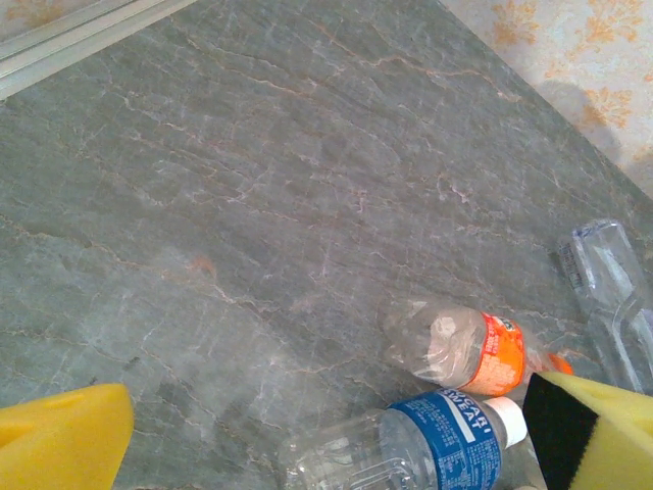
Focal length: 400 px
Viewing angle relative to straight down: 29 degrees
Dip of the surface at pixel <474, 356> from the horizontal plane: 23 degrees
